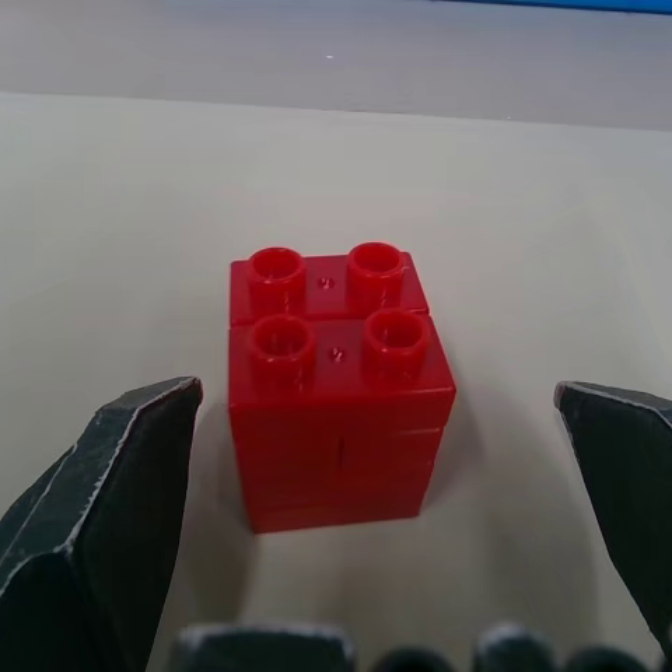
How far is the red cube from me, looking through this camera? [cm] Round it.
8

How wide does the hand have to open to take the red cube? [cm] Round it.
3

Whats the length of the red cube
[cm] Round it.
5

